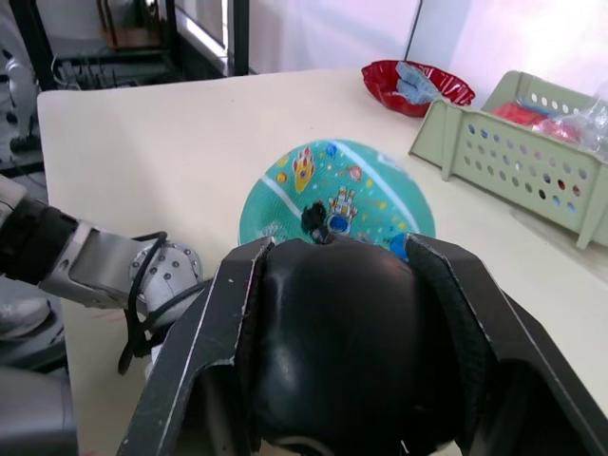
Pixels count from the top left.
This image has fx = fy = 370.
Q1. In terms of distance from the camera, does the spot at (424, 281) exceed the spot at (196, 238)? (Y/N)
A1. N.

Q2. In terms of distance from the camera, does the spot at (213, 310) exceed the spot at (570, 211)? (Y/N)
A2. N.

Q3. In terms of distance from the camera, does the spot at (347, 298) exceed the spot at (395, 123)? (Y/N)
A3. N.

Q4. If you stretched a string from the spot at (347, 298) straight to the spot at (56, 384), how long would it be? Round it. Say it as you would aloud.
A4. Fifty-two centimetres.

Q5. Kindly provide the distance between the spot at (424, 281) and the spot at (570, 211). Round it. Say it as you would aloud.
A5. Fifty-one centimetres.

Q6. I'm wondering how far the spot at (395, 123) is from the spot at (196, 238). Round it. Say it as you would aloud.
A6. Forty-six centimetres.

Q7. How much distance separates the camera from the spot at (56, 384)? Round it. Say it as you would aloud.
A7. Forty-five centimetres.

